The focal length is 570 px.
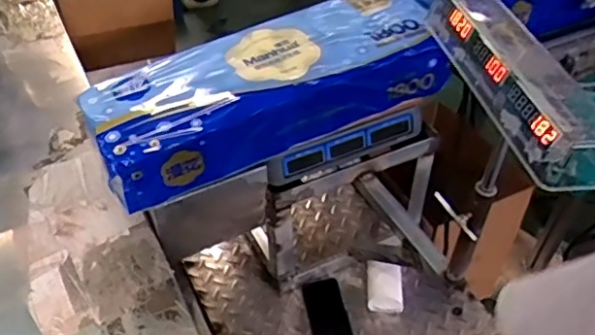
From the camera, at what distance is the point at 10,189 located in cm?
103.3

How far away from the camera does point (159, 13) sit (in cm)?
176.9

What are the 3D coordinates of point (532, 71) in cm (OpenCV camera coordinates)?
(23.3, -9.6, 60.2)

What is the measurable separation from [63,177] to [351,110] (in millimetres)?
543

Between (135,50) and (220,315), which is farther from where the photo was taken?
(135,50)

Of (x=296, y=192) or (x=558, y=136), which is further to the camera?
(x=296, y=192)

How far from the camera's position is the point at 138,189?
0.835m

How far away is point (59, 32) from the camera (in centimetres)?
137.2

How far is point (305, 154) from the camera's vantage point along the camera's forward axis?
101.8 centimetres

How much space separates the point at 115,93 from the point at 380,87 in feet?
1.433

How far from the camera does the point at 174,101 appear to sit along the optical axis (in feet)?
2.897

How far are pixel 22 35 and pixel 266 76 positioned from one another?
0.798 meters

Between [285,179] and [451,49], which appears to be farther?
[285,179]

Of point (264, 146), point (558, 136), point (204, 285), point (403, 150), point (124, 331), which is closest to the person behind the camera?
point (558, 136)

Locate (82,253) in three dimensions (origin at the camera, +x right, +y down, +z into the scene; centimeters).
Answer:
(-34.9, 14.1, 90.4)

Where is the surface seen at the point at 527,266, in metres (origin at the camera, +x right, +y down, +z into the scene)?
(0.676, 0.293, 1.790)

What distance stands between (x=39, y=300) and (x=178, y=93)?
1.253 ft

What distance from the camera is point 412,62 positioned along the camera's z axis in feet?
3.159

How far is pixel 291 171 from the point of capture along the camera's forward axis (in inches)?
39.86

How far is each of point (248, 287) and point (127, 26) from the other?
3.389 feet

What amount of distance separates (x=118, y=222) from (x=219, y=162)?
0.694 ft

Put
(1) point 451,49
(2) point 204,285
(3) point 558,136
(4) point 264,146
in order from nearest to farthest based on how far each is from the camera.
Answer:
(3) point 558,136
(1) point 451,49
(4) point 264,146
(2) point 204,285

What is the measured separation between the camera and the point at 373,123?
1.047 meters
